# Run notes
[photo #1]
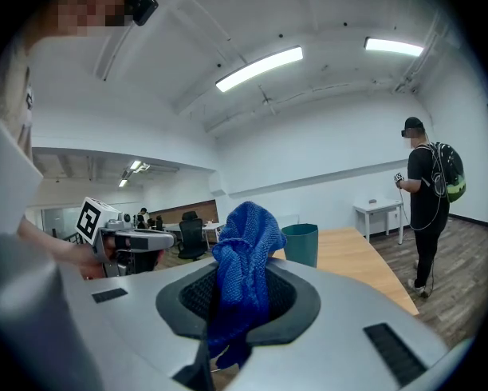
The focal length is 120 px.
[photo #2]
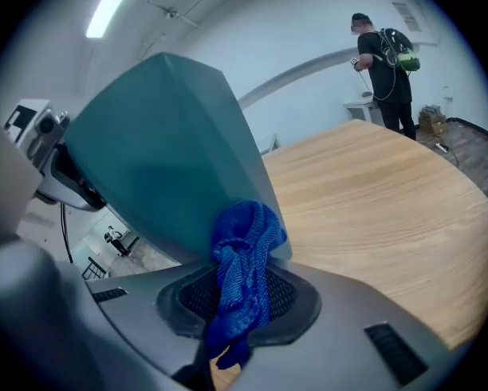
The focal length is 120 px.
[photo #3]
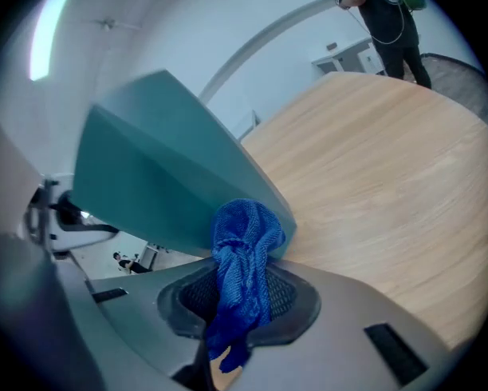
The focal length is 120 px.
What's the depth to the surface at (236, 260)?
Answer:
0.08 m
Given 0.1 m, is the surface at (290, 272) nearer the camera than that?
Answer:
yes
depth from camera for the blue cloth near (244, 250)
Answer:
0.09 m
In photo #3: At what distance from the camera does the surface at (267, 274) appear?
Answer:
0.08 m
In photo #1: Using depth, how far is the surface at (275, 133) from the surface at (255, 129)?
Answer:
0.54 m
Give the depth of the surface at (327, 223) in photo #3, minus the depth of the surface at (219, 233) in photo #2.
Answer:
0.07 m
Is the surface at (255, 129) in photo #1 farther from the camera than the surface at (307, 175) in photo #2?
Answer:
yes
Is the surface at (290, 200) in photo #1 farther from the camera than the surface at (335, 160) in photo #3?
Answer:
yes
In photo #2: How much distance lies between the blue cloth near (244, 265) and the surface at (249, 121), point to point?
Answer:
2.26 m
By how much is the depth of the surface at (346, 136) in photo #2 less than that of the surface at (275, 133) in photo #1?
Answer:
2.23 m
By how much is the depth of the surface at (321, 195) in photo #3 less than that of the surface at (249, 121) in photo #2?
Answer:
1.71 m
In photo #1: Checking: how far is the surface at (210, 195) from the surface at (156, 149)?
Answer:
2.13 m
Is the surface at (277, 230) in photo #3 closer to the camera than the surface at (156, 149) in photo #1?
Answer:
yes
